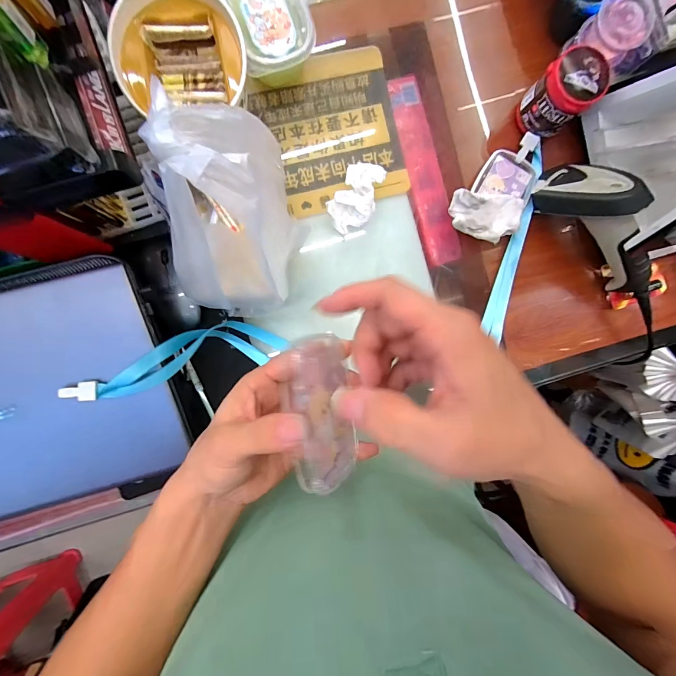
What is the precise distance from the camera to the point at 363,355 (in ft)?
0.681

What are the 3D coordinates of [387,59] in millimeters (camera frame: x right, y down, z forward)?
(69, -389, 470)

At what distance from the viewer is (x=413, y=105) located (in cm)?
48.5

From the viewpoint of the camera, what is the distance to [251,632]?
0.615ft

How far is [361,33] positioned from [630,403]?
3.360 ft

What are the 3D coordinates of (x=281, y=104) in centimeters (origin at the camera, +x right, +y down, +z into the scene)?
(-7.6, -31.5, 45.5)

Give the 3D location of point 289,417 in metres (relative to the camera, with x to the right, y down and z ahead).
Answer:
(-0.028, 0.047, 0.199)

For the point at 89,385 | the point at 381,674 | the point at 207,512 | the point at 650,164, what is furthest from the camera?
the point at 650,164

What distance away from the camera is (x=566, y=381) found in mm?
1317

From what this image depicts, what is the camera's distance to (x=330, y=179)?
465 millimetres

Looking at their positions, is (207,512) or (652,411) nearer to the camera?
(207,512)

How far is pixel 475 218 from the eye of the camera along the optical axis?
418 millimetres

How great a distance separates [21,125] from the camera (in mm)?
201

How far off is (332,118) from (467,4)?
0.702 ft

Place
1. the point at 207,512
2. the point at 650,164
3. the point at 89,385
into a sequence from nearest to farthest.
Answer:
1. the point at 207,512
2. the point at 89,385
3. the point at 650,164

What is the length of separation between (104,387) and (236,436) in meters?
0.220

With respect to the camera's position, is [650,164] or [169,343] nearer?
[169,343]

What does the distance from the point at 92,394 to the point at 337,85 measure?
48.5 centimetres

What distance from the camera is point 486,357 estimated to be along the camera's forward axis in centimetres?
16.4

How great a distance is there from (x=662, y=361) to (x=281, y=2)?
3.303 ft

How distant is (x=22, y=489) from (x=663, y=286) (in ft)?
2.906

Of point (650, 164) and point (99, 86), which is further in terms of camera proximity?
point (650, 164)

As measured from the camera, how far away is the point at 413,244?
18.70 inches
